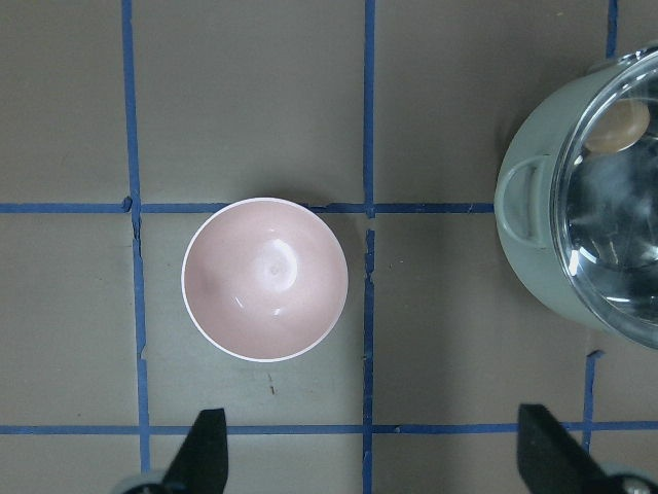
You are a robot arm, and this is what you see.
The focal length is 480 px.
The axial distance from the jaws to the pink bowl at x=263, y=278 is 327 mm.
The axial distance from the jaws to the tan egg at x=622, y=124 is 264 mm.
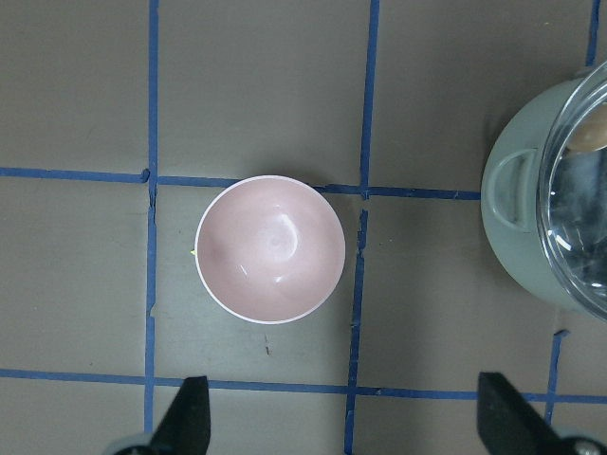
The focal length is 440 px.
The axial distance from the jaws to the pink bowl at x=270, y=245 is 336 mm.
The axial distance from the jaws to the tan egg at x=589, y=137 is 277 mm.
